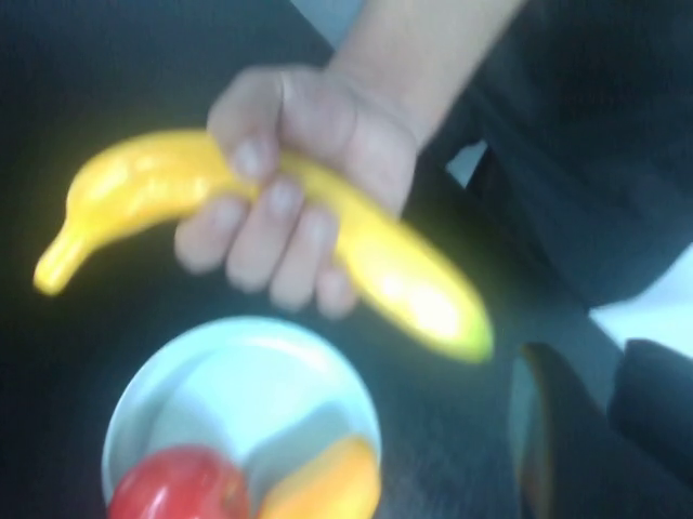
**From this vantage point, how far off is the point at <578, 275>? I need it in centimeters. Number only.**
57.2

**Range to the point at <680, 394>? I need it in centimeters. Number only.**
10.5

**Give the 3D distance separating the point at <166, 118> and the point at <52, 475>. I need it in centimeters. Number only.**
27.8

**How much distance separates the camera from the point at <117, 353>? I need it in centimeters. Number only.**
46.5

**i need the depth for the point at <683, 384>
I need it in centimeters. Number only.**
10.4

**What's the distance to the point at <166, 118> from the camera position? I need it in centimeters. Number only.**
52.8

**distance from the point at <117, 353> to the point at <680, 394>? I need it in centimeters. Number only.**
42.0

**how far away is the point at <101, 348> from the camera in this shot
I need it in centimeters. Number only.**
46.4

